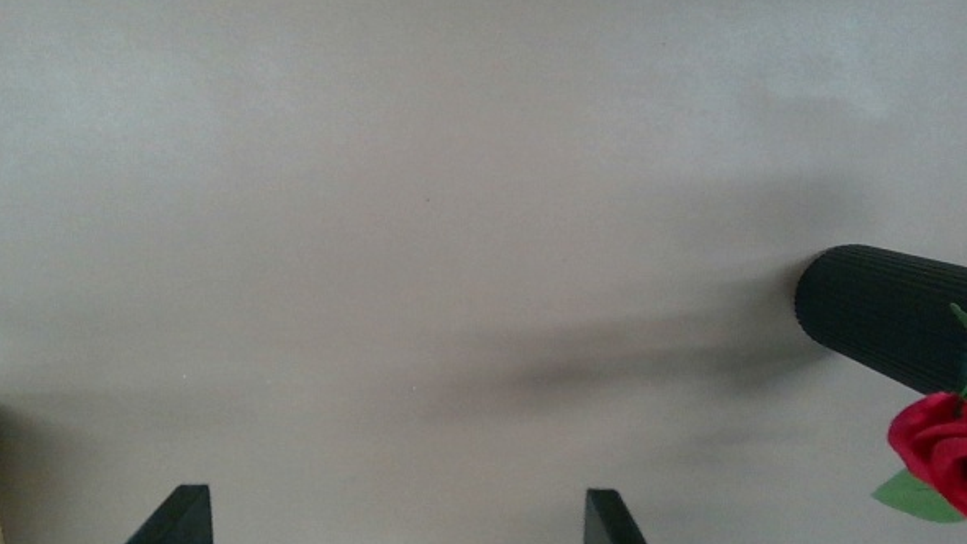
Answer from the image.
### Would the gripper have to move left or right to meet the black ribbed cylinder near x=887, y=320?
right

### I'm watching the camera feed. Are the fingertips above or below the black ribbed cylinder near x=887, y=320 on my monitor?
below

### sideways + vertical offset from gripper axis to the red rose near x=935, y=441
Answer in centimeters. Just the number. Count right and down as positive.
[21.3, 2.2]

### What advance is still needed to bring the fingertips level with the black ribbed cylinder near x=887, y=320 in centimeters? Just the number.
28.1

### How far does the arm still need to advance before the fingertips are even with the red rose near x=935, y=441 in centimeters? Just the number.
9.2

